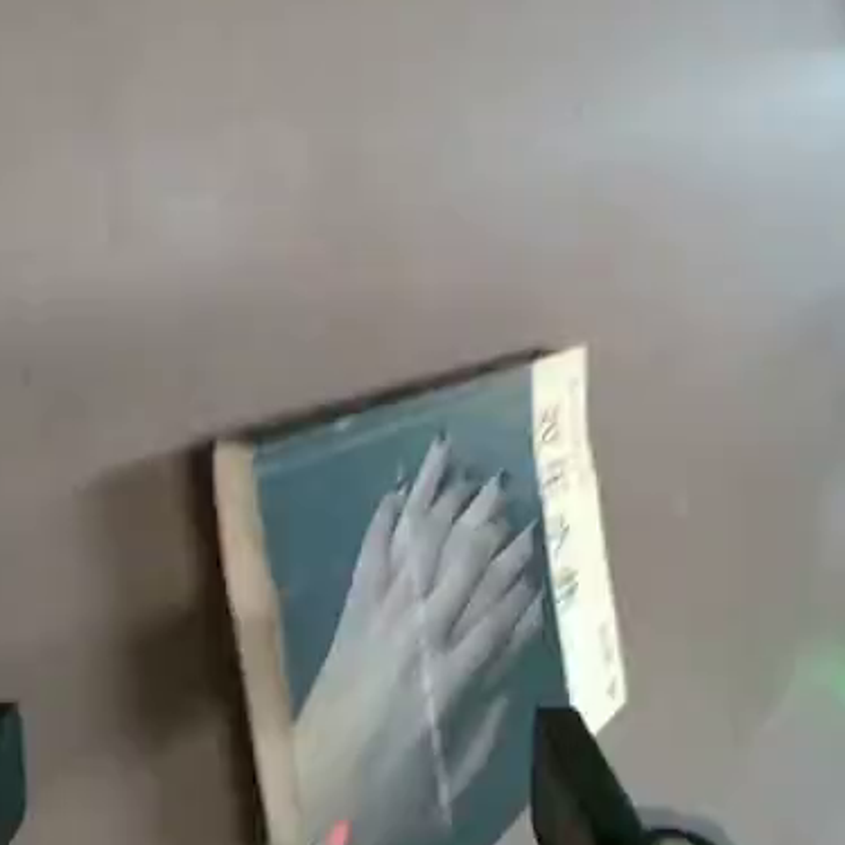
> Hey, is the book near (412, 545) within 20 centimetres of your fingertips right now?
yep
